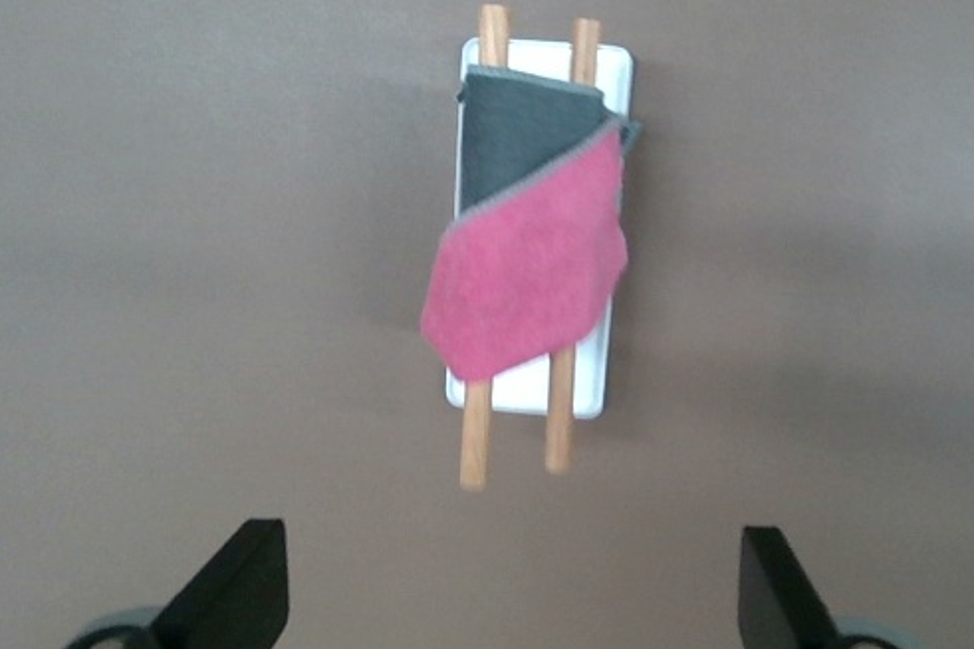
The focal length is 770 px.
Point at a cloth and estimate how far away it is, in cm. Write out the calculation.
Pixel: (532, 255)
Endpoints: (510, 365), (560, 82)
Size in the image = √((560 − 510)² + (365 − 82)²) = 287 px
True size ≈ 14.4 cm
Distance = focal length × true size ÷ size in the image = 770 × 14.4 ÷ 287 = 38.6 cm
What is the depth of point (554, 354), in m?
0.417
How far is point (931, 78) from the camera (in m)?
0.483
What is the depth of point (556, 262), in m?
0.391
